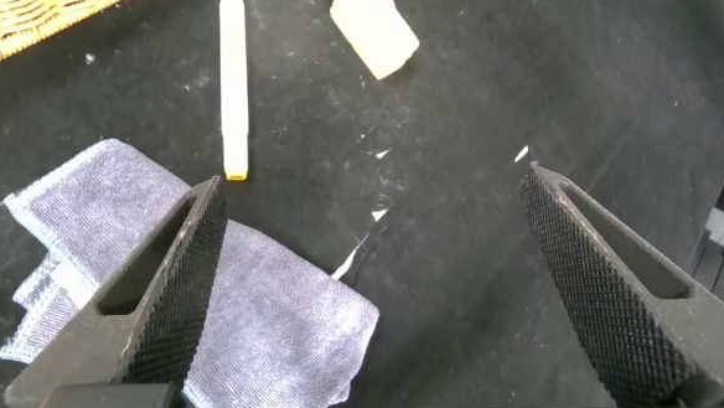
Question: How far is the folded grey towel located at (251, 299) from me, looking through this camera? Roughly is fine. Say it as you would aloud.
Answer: two hundred eight millimetres

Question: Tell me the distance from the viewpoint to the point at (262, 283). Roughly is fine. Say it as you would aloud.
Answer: two hundred nine millimetres

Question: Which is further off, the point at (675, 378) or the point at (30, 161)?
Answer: the point at (30, 161)

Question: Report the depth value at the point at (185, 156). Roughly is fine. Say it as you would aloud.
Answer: two hundred thirty-eight millimetres

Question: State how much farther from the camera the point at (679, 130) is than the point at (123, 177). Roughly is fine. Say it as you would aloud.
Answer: two hundred thirty-three millimetres

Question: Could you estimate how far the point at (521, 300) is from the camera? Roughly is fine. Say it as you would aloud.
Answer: three hundred three millimetres

